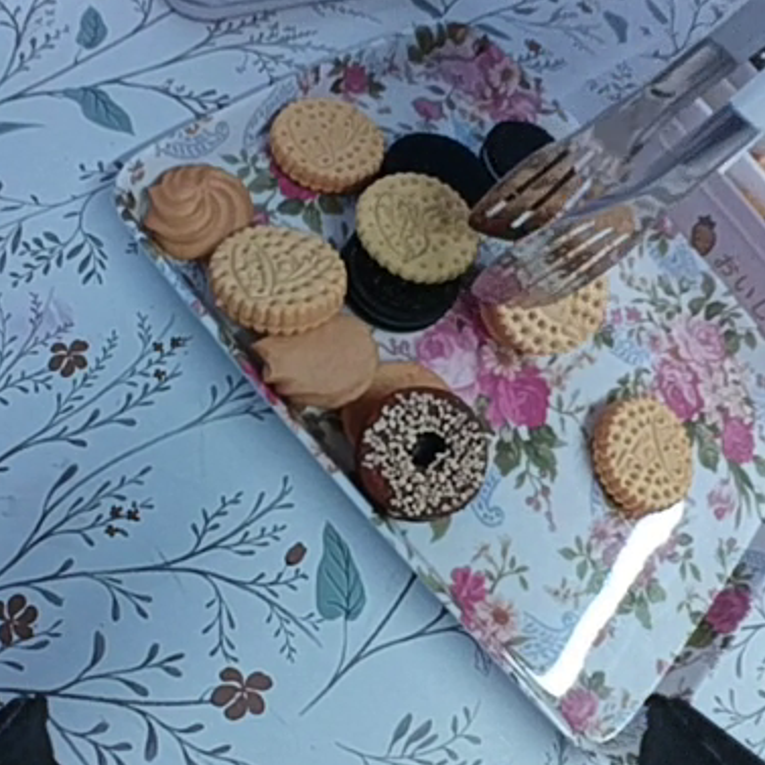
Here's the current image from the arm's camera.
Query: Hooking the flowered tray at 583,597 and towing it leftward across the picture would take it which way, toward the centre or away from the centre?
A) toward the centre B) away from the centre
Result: A) toward the centre
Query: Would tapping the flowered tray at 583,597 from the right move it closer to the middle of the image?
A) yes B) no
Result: A) yes
